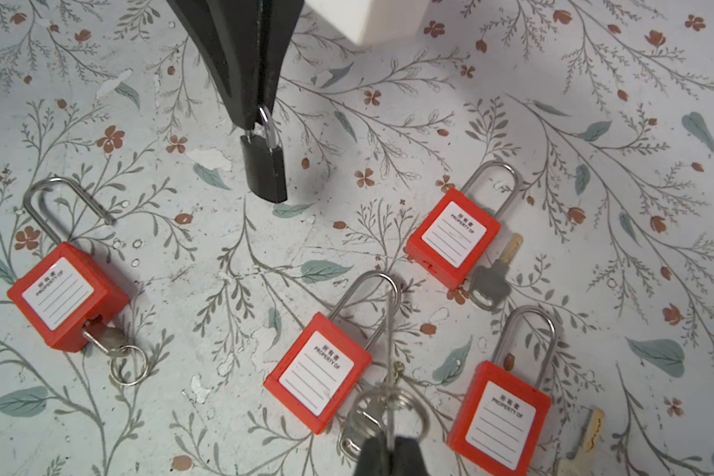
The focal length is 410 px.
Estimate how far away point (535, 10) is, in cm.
33.4
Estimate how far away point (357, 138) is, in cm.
28.8
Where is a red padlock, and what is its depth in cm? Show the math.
Location: (312, 380)
Edge pixels: (312, 318), (367, 366)
Size in the image = sqrt((367 - 312)^2 + (366 - 318)^2) = 73 px
True size ≈ 3.8 cm
Distance from the camera = focal length * true size / size in the image = 410 * 3.8 / 73 = 21.3 cm
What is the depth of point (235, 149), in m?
0.28
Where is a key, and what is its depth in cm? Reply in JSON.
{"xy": [487, 286], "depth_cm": 25.0}
